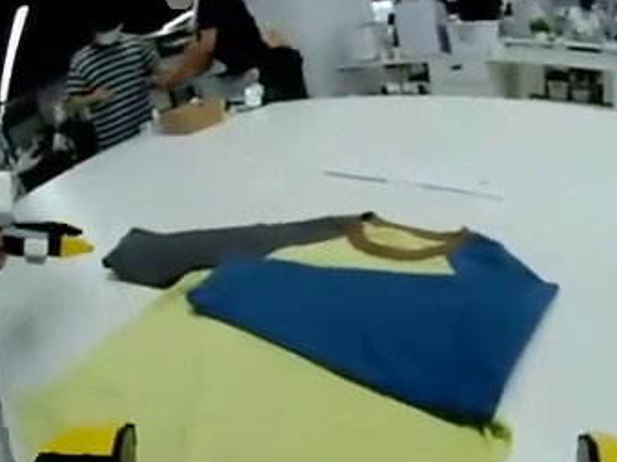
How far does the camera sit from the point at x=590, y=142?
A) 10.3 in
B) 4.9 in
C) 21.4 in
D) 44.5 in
C) 21.4 in

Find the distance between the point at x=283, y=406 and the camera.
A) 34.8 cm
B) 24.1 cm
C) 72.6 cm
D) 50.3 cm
B) 24.1 cm

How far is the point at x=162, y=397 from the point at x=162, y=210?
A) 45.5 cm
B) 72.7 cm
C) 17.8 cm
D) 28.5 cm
A) 45.5 cm

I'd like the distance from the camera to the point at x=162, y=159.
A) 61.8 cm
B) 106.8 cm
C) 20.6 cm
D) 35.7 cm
B) 106.8 cm

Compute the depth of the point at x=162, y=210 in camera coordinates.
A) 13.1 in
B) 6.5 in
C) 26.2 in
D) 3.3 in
C) 26.2 in

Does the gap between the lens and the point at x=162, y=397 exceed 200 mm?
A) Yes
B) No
A) Yes

